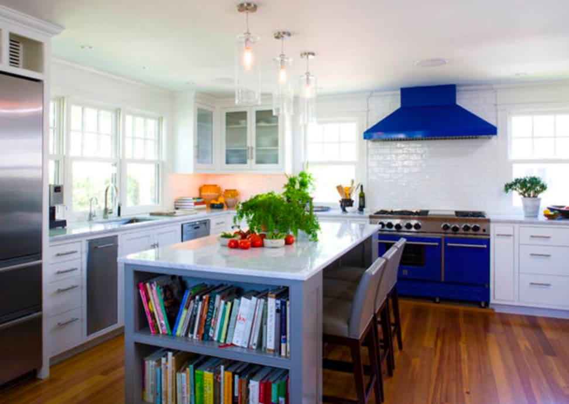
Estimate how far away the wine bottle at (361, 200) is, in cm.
568.4
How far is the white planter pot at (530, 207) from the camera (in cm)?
489.1
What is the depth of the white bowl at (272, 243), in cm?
279.5
